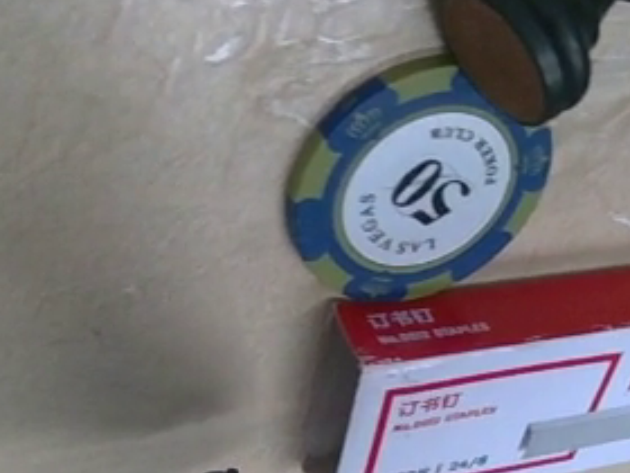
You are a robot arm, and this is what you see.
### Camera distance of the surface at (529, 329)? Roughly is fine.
Roughly 15 centimeters

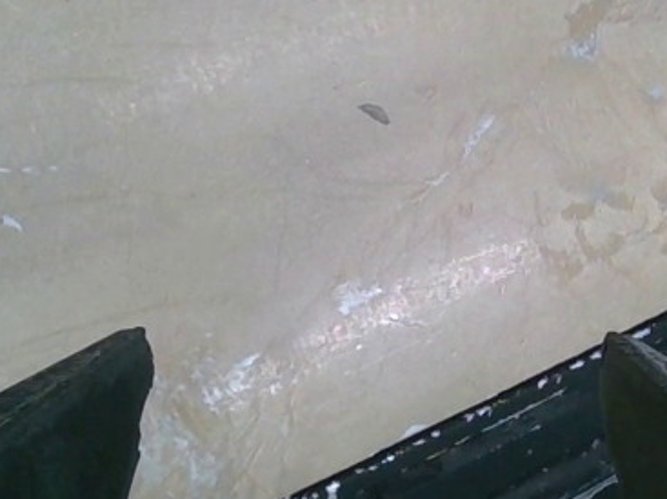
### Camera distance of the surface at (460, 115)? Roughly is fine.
Roughly 34 centimeters

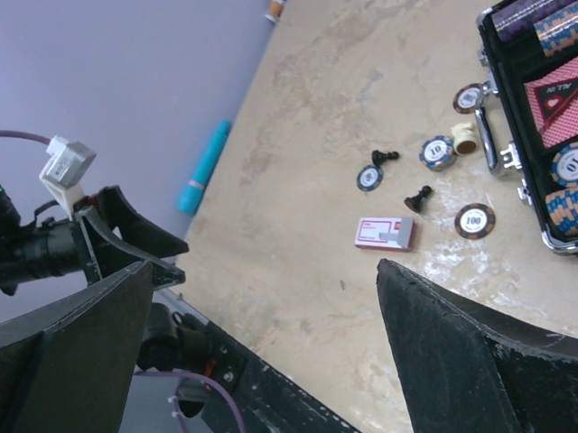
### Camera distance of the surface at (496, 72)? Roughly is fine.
Roughly 42 centimeters

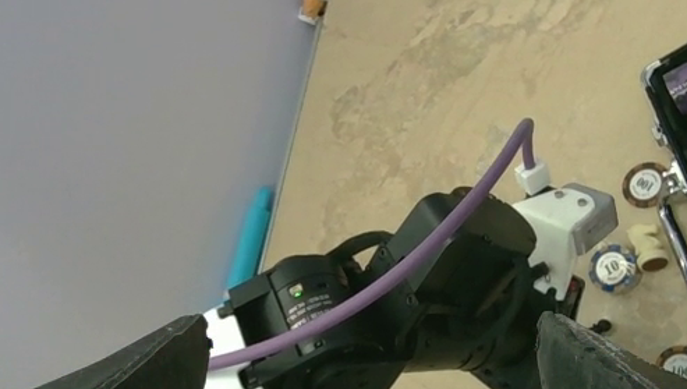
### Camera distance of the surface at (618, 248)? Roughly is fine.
Roughly 49 centimeters

